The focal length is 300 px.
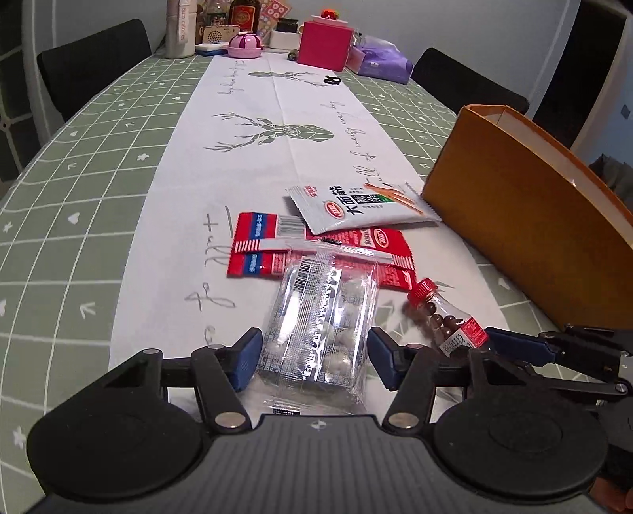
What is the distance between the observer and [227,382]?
0.078 meters

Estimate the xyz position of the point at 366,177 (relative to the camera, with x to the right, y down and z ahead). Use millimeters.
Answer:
(50, -91, 294)

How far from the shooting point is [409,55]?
0.826 meters

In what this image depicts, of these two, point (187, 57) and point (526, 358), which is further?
point (187, 57)

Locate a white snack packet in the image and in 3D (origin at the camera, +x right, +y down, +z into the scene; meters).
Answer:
[360,203], at (0.034, -0.050, 0.237)

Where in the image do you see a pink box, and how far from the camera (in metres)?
(325, 43), 0.544 metres

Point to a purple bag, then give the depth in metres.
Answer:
[381, 61], 0.585 metres

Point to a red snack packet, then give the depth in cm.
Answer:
[276,245], 19.9 cm

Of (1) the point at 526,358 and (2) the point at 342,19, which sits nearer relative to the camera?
(1) the point at 526,358

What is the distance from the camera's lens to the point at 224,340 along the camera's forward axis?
0.524 ft

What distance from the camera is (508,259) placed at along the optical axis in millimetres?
235

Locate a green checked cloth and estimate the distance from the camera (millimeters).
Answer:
(79, 166), 232 millimeters

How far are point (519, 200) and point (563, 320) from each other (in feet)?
0.418

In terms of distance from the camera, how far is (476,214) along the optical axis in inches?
9.55

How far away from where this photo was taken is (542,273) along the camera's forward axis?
21.2 centimetres

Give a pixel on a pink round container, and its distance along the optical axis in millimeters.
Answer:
[245,41], 533 millimeters

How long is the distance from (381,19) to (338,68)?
1.315 ft

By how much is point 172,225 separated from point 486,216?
0.266 meters

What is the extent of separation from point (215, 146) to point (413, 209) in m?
0.213

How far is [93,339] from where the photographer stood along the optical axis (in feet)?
0.450

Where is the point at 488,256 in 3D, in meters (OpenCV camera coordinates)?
(0.163, -0.008, 0.251)

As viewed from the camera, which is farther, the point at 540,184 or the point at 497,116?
the point at 497,116

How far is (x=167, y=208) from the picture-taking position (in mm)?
216
